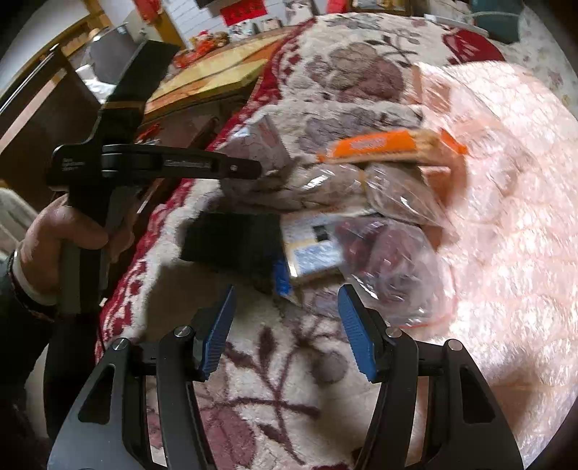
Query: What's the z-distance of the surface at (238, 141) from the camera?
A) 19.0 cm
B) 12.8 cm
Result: A)
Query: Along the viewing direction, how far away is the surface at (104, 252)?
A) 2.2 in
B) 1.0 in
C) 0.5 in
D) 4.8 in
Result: D)
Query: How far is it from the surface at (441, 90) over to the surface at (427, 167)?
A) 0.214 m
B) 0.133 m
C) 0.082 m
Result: C)
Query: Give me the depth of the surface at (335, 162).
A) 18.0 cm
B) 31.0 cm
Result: A)
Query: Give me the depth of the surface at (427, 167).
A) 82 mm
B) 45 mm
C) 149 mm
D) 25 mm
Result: C)
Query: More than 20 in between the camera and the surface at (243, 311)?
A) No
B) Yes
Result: A)
